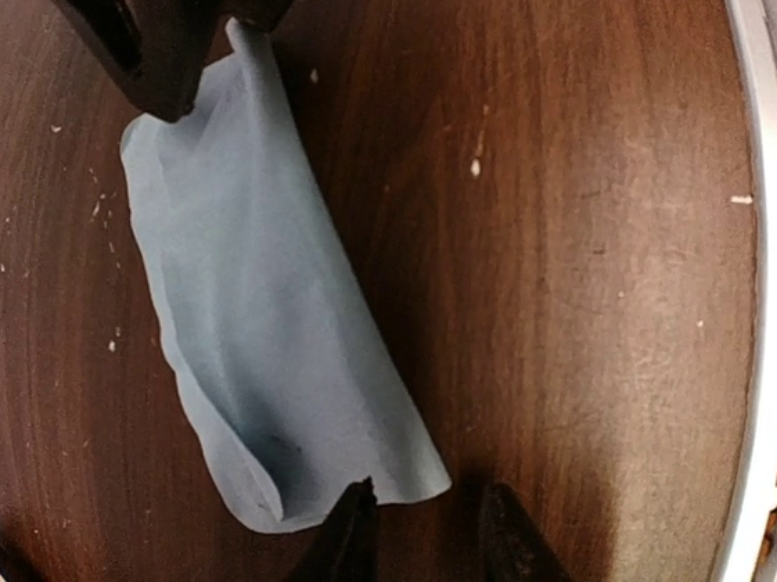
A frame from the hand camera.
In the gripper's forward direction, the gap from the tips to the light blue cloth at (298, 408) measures 2.4 centimetres.
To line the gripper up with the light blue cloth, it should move 3.3 centimetres to the left and 0.7 centimetres up.
